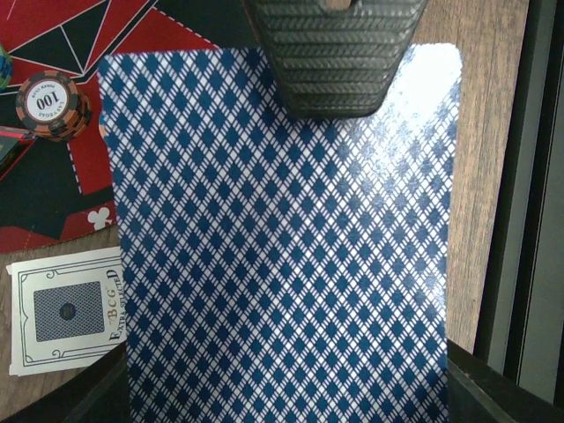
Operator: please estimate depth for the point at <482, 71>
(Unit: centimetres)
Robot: Depth: 22.0 centimetres.
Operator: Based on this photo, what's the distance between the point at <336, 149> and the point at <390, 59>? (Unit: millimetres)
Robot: That's roughly 17 millimetres.
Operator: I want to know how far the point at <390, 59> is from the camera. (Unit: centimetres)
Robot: Its depth is about 4.9 centimetres.
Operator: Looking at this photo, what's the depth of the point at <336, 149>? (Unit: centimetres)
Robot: Maybe 6.1 centimetres.
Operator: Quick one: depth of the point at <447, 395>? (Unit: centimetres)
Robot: The point at <447, 395> sits about 6.6 centimetres away.
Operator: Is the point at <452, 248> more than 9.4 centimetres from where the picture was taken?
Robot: yes
